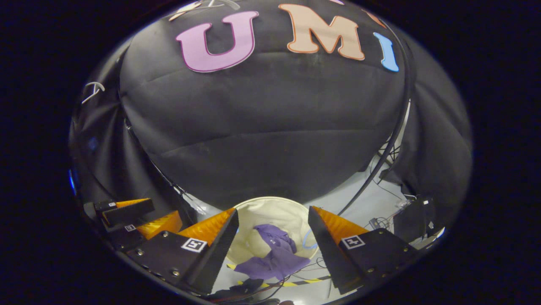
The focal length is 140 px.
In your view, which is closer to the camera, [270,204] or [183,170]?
[270,204]

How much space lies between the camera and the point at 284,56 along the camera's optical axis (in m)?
0.327

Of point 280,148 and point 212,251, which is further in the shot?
point 280,148

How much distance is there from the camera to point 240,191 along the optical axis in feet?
2.402

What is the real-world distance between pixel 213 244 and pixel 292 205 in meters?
0.410

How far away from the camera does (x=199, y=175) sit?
0.594 m

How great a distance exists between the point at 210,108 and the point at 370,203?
1.536 m

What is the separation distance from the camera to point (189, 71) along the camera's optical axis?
314mm

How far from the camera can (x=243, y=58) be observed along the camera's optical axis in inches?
12.70

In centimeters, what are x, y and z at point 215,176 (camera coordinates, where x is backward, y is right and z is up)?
(-62.9, -28.2, -11.3)

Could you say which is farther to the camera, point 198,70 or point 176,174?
point 176,174

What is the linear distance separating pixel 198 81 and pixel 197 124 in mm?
192

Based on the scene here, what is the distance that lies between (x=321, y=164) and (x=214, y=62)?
0.709 meters

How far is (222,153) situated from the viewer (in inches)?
21.80

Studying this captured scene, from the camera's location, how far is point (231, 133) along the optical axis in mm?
503

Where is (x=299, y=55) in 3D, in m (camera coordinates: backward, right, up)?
(-0.324, 0.093, 0.385)

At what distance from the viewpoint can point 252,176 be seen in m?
0.668

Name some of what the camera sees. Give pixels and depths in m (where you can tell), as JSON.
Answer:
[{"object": "black box", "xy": [412, 216]}, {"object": "hamper", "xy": [270, 201], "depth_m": 0.472}, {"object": "bare white hanger", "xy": [95, 90]}]
